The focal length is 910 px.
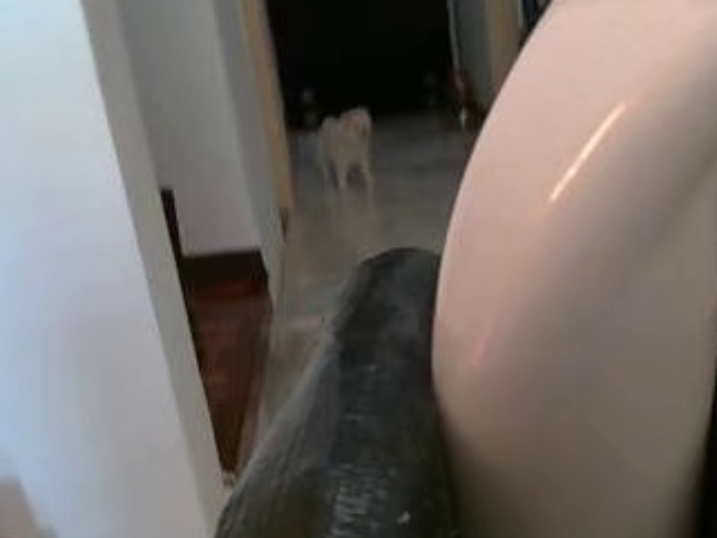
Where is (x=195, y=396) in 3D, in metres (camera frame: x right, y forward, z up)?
(-0.214, 1.208, -0.170)

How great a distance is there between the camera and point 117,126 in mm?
1046

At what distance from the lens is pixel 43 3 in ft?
3.253

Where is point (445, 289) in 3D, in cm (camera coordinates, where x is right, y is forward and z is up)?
(0.6, 6.3, -0.1)

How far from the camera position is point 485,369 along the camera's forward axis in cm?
6.0

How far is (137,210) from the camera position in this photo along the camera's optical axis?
107.3cm

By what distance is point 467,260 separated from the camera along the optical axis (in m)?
0.060

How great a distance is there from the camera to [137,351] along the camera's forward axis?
3.611ft

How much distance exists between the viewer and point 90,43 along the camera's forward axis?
1.000 m

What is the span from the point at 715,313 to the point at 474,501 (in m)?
0.022

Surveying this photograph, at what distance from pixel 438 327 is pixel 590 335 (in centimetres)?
1.2

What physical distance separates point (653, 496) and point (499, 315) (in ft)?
0.059

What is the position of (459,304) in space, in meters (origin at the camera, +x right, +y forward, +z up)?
(0.007, 0.061, -0.002)

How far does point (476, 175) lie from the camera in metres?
0.062

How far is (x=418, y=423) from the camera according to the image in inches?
2.56
